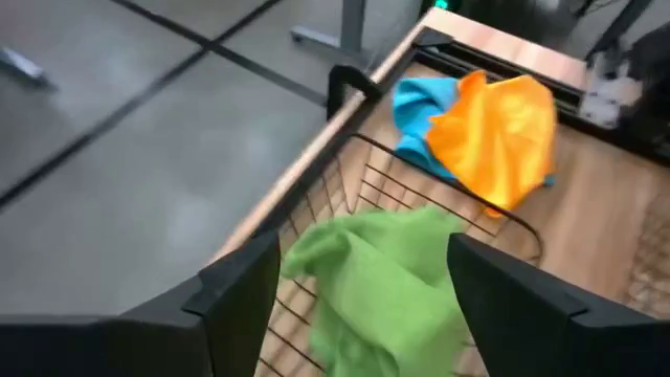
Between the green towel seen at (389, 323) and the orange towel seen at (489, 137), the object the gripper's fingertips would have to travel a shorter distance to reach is the green towel.
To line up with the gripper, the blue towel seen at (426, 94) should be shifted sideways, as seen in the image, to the left.
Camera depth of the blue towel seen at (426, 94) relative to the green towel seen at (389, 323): farther.
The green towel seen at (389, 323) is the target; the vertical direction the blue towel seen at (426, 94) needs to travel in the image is down.
